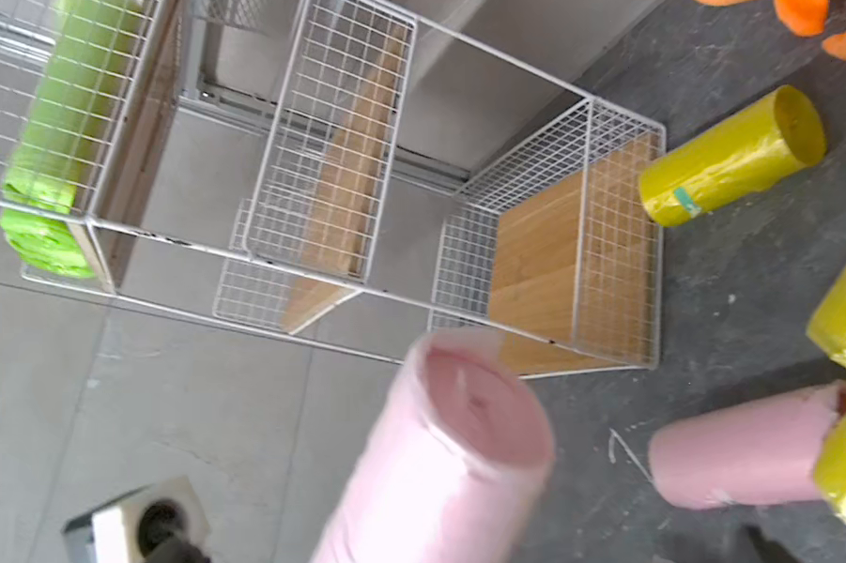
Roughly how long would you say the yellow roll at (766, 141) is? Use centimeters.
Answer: 13.1 cm
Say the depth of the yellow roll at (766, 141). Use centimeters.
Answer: 39.9 cm
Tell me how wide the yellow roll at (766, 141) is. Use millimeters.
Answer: 48 mm
